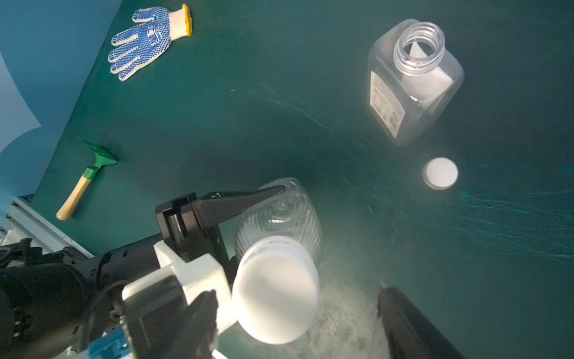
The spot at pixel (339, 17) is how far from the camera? 15.9 inches
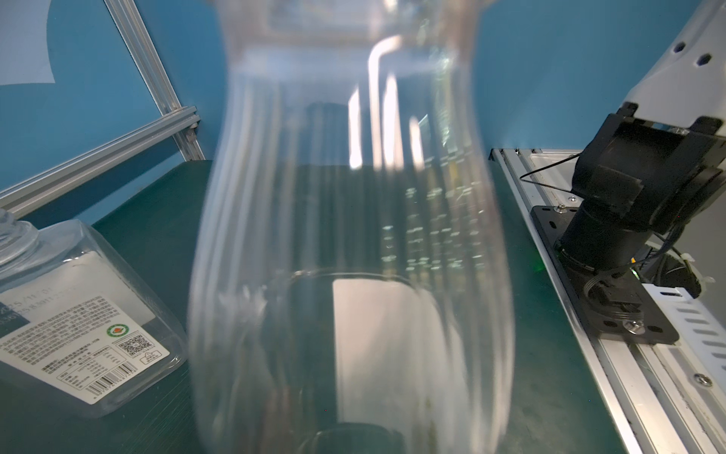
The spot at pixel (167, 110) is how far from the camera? 21.6 inches
